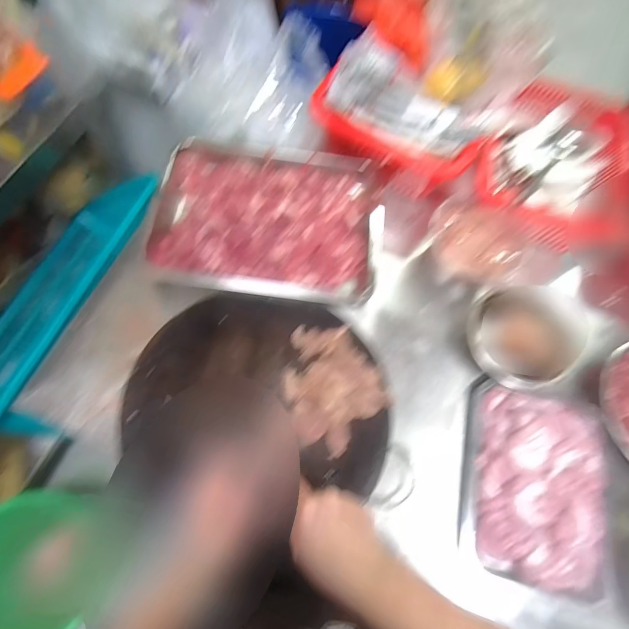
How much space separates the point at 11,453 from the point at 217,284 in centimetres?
91.8

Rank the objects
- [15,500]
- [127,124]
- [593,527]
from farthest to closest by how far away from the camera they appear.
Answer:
[15,500] → [127,124] → [593,527]

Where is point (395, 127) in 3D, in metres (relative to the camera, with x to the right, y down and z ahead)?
(0.127, -0.292, 0.594)

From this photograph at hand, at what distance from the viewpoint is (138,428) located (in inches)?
18.65

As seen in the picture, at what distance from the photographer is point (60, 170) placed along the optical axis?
0.84 meters

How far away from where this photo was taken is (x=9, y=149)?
614 mm

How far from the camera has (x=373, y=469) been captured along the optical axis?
470 mm

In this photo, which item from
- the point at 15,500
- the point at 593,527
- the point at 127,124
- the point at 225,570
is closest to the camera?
the point at 225,570

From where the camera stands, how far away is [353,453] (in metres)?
0.47

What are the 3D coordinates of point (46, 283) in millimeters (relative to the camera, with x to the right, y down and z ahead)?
(-638, -74, 904)

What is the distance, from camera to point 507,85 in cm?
56.8

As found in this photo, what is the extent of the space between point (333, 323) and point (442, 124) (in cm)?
35.4

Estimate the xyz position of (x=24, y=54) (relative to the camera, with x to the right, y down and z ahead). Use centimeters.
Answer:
(-40.3, -36.1, 52.8)

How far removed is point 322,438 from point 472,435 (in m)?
0.21

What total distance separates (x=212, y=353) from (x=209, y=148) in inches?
13.65

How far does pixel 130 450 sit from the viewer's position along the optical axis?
466 millimetres

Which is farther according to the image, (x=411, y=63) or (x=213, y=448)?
(x=411, y=63)

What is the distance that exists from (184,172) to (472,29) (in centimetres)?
47.5

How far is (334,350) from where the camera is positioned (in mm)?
500

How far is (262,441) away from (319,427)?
2.89 inches

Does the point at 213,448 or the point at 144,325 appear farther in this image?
the point at 144,325

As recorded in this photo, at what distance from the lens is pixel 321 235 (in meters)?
0.57

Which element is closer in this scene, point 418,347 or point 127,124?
point 418,347
